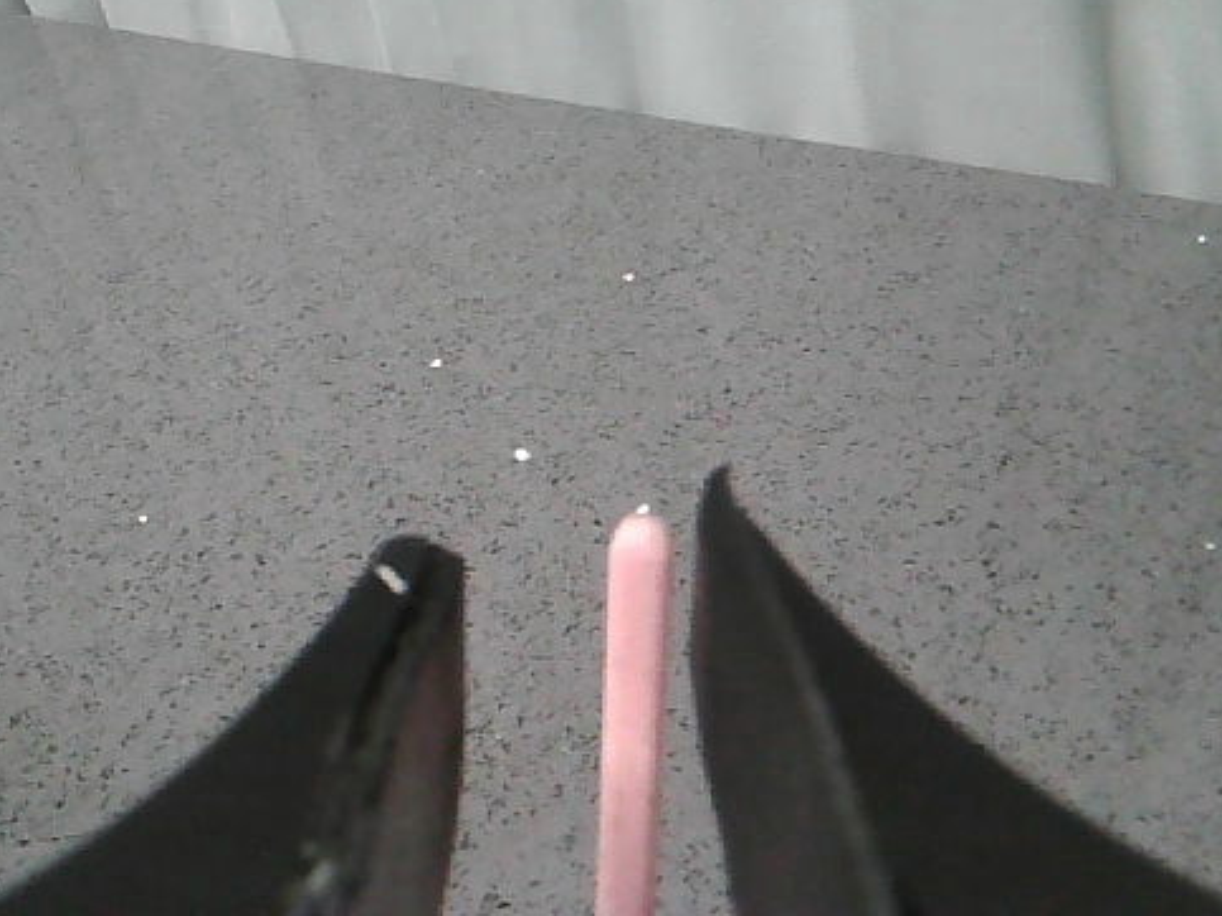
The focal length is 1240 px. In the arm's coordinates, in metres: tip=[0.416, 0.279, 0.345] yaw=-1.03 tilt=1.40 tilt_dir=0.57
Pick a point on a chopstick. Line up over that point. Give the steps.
Chopstick: pixel (636, 692)
Going straight down, the gripper lands at: (645, 893)
Gap right in the picture ≈ 0.002 m
Gap up in the picture ≈ 0.011 m
Picture right, in the arm's axes = (cos(yaw), sin(yaw)) = (cos(-1.03), sin(-1.03)) = (0.515, -0.857)
Picture up, in the arm's axes = (-sin(yaw), cos(yaw)) = (0.857, 0.515)
Move = gap right · picture right + gap up · picture up = 0.002 · (0.515, -0.857) + 0.011 · (0.857, 0.515) = (0.010, 0.004) m
Goal = tip + move = (0.416, 0.279) + (0.010, 0.004) = (0.426, 0.283) m
Distance to move = √(0.010² + 0.004²) = 0.011 m
Already lined up (within 0.02 m)? 0.011 < 0.02, so yes
